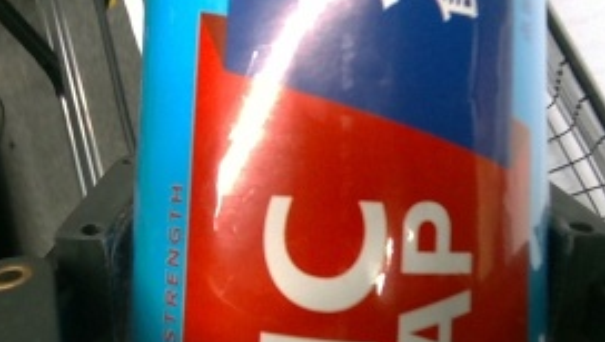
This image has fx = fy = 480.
(1) Where along the depth axis is pixel x=223, y=129, counting from the camera in inches?
Solution: 2.4 inches
(2) How far away does pixel x=212, y=34 sit from the point where this was shot in inches?
Solution: 2.4 inches
(3) Pixel x=36, y=138 from pixel x=212, y=34, distance in inches?
Solution: 50.5 inches
(4) Depth estimate for pixel x=308, y=296, please. I need it in inches.
Solution: 2.3 inches
(5) Pixel x=223, y=129 to pixel x=65, y=116, how far in inches?
Solution: 47.8 inches
